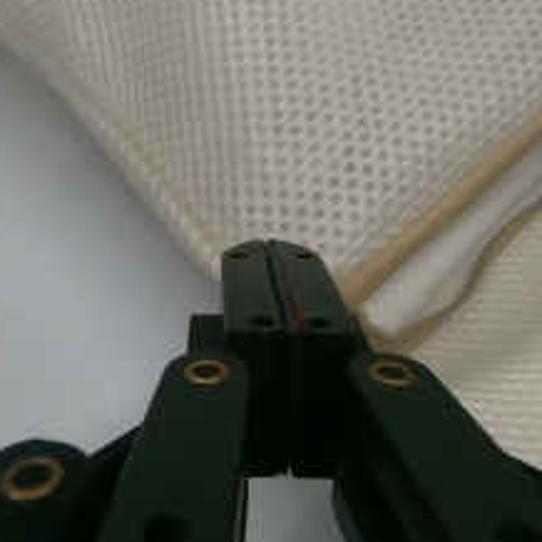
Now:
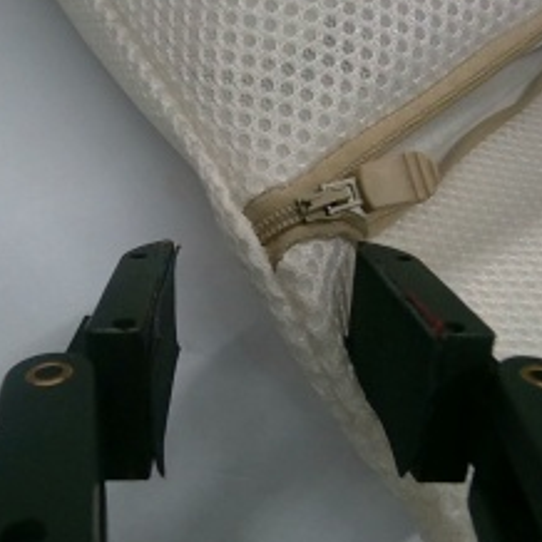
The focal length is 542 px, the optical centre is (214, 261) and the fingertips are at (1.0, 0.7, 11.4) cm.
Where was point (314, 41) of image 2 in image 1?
[336, 170]
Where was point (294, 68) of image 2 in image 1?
[322, 196]
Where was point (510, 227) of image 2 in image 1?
out of view
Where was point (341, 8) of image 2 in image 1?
[356, 139]
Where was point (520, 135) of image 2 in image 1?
out of view
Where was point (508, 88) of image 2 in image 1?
[533, 180]
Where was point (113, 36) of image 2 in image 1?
[148, 185]
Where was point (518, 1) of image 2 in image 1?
[519, 102]
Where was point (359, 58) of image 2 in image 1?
[377, 178]
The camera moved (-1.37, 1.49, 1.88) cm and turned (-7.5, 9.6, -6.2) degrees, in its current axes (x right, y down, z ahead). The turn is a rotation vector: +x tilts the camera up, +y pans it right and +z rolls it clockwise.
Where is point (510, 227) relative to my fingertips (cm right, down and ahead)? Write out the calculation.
Same point in image 1: out of view, so can't triangulate
Depth ≈ 15.1 cm
Right of the camera = (x − centre x) × depth ÷ focal length = (510 − 214) × 15.1 ÷ 542 = 8.2 cm
Down from the camera = (y − centre y) × depth ÷ focal length = (227 − 261) × 15.1 ÷ 542 = -0.9 cm
Offset = (right, down, depth) − fingertips = (8.2, -0.9, 15.1) − (1.0, 0.7, 11.4) = (7.2, -1.6, 3.7) cm
Would closing now pinch that exact spot? no
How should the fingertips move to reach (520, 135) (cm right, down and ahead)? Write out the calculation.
Same point in image 1: out of view, so can't triangulate
Depth ≈ 17.3 cm
Right of the camera ≈ 9.9 cm
Down from the camera ≈ -4.1 cm
Offset = (right, down, depth) − fingertips = (9.9, -4.1, 17.3) − (1.0, 0.7, 11.4) = (8.9, -4.8, 5.9) cm
Would closing now pinch that exact spot? no
